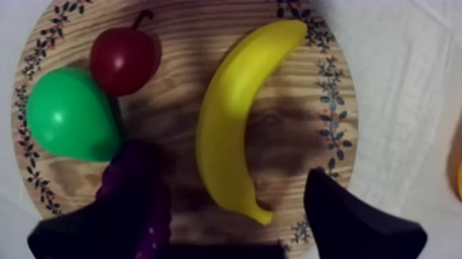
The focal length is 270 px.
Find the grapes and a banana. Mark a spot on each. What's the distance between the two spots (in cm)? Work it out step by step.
Grapes: at (159, 215), depth ≈ 18.3 cm
Banana: at (230, 124), depth ≈ 16.1 cm
Gap across the image ≈ 8.5 cm
Depth gap = 18.3 − 16.1 = 2.2 cm
Total distance = √(gap across the image² + depth gap²) = √(8.5² + 2.2²) = 8.8 cm
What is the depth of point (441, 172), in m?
0.217
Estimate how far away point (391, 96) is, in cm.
19.9
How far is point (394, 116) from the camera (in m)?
0.202
